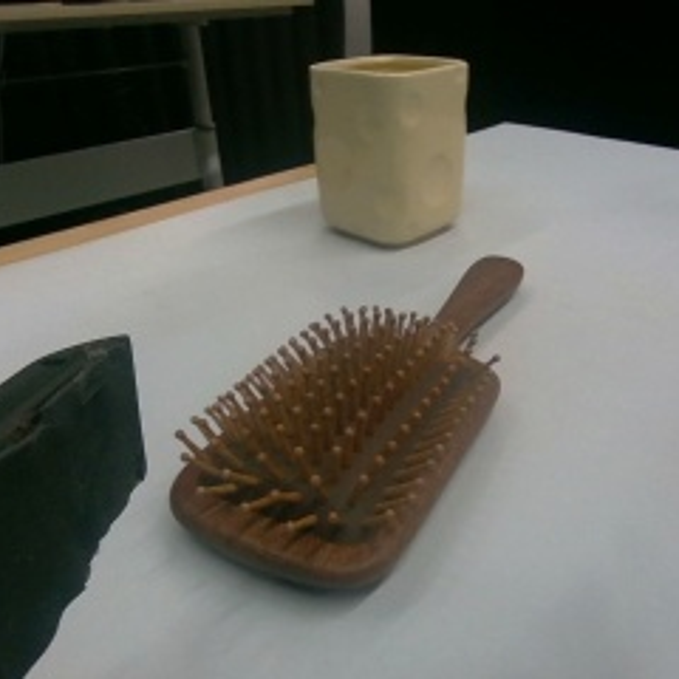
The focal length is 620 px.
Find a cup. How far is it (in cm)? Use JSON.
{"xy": [386, 97], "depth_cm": 36.0}
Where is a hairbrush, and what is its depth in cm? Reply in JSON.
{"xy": [329, 448], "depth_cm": 19.4}
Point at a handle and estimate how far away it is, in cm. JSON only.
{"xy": [488, 287], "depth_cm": 32.6}
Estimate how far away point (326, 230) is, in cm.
44.6
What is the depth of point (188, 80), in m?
1.775
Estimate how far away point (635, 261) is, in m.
0.391
